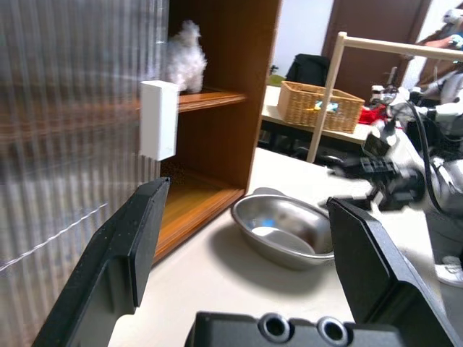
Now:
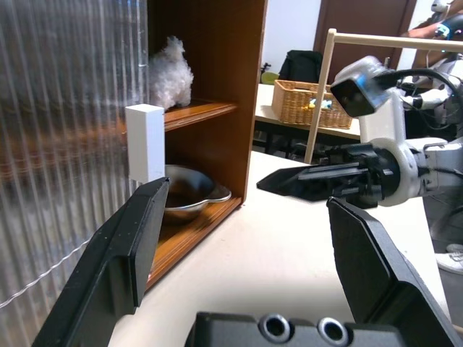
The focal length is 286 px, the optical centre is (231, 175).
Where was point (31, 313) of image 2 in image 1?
[36, 276]
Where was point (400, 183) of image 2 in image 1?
moved
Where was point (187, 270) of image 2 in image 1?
[187, 254]
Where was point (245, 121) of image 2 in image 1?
[253, 113]
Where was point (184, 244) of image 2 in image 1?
[187, 228]
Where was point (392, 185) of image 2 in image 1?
moved
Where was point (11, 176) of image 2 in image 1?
[28, 135]
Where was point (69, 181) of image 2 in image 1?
[82, 148]
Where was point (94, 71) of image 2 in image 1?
[114, 42]
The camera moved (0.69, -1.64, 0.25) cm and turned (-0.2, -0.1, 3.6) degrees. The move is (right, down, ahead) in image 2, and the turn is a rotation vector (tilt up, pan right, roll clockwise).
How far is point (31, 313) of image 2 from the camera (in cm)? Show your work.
In image 1: (36, 276)
Lens distortion: small
Corrected for the turn = (36, 276) rotated by (0.2, 0.1, -3.6) degrees = (44, 287)
Parallax in y = 287 - 313 = -26 px
Pixels from centre = 287 - 175 = 112 px
Depth = (focal length * move down - pixels from centre * move ahead) / parallax = (286 * (-1.64) - 112 * 0.25) / (-26) = (-469.04 - 28) / (-26) = -497.04 / (-26) = 19.1 cm
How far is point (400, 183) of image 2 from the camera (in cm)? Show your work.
In image 1: it moved, so can't triangulate
Depth: about 25.0 cm
